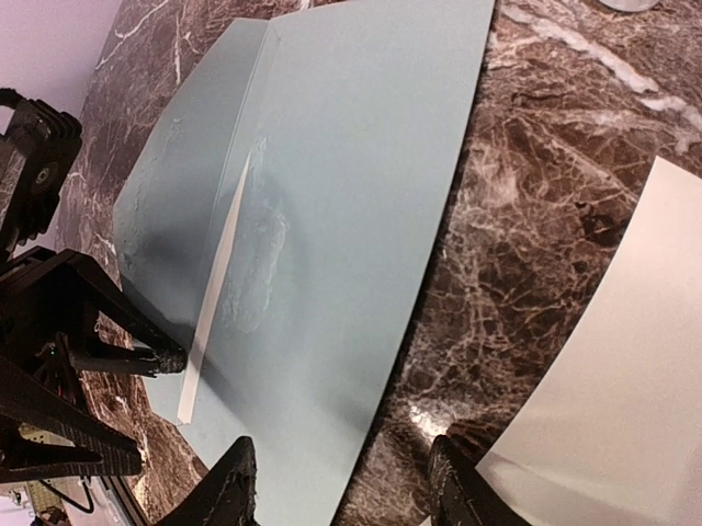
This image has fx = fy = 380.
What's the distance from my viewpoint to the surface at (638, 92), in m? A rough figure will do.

Roughly 0.07 m.

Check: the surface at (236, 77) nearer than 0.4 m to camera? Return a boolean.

true

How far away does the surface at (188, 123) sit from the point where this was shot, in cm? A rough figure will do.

The depth is 19 cm.

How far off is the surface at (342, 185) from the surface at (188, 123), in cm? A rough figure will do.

12 cm

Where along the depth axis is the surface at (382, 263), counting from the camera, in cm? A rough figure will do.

Depth: 11 cm.

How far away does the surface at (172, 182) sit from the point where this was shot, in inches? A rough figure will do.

Roughly 8 in.

